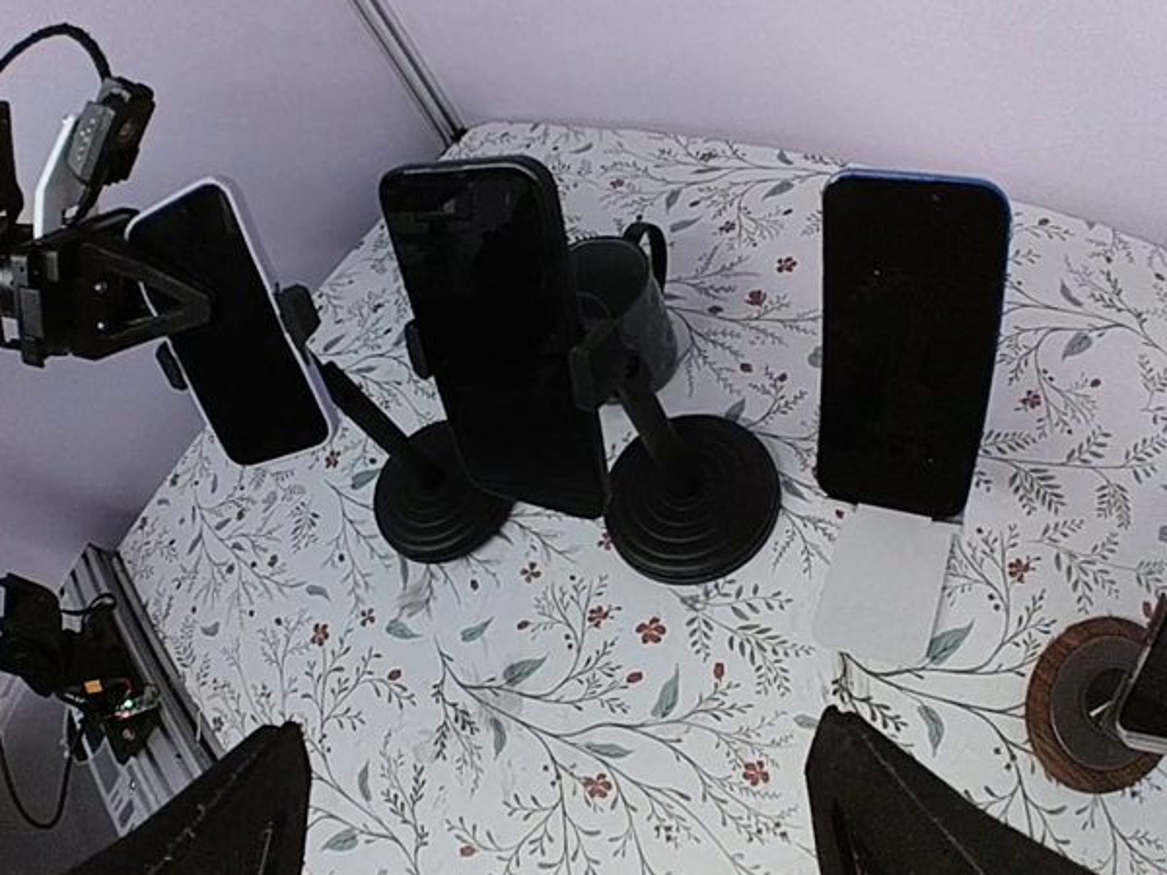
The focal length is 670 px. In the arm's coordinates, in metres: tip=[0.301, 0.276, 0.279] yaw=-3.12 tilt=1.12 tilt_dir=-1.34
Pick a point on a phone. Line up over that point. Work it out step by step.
Phone: at (232, 319)
Spot straight below the gripper: (761, 808)
Error right in the picture ~ -0.184 m
Error up in the picture ~ 0.211 m
Picture right, in the arm's axes = (cos(yaw), sin(yaw)) = (cos(-3.12), sin(-3.12)) = (-1.000, -0.022)
Picture up, in the arm's axes = (-sin(yaw), cos(yaw)) = (0.022, -1.000)
Move = error right * picture right + error up * picture up = -0.184 * (-1.000, -0.022) + 0.211 * (0.022, -1.000) = (0.189, -0.207) m
Goal = tip + move = (0.301, 0.276) + (0.189, -0.207) = (0.490, 0.069) m
Length of the move = sqrt(0.189**2 + (-0.207)**2) = 0.280 m
Lined up before the move (within 0.02 m)? 0.280 >= 0.02, so no
